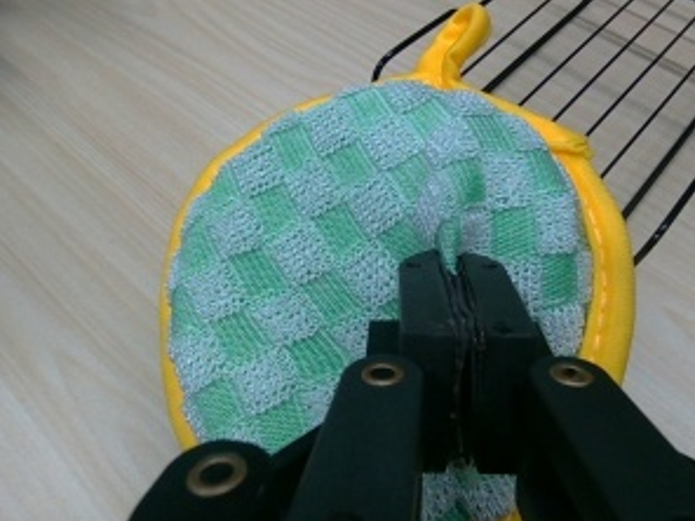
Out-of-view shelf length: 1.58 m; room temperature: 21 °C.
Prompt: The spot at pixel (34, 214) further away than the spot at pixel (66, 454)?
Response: yes

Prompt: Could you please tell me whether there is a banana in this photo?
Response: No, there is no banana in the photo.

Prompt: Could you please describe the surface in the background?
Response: It is a pale surface with a light wood-grain look.

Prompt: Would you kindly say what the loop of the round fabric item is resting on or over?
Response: The loop is over a rack of thin black wires.

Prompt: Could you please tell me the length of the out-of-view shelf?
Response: 1.58 m

